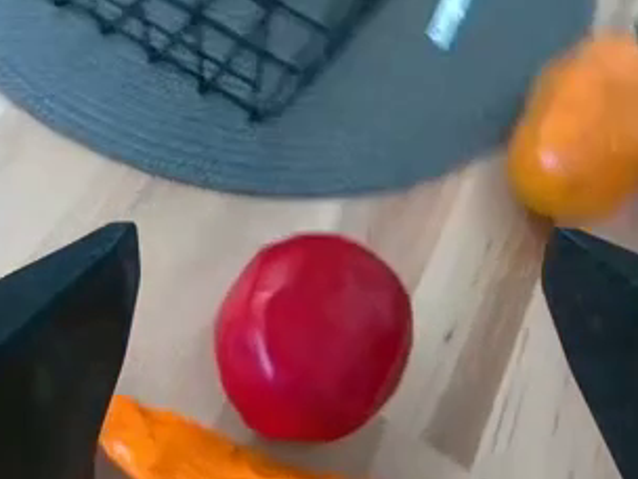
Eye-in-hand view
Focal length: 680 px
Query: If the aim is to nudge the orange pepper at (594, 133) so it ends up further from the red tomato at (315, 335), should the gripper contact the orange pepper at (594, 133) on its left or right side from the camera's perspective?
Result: left
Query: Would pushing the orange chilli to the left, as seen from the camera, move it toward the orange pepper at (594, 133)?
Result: no
